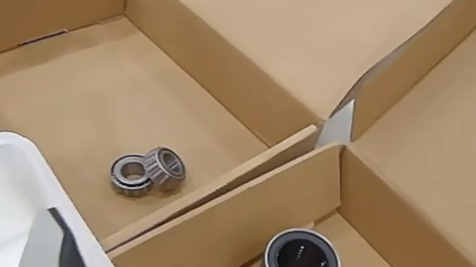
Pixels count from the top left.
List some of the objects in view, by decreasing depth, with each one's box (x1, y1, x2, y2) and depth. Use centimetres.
metal ball bearing: [109, 154, 153, 197], 39.1 cm
metal ball bearing: [144, 146, 187, 193], 37.4 cm

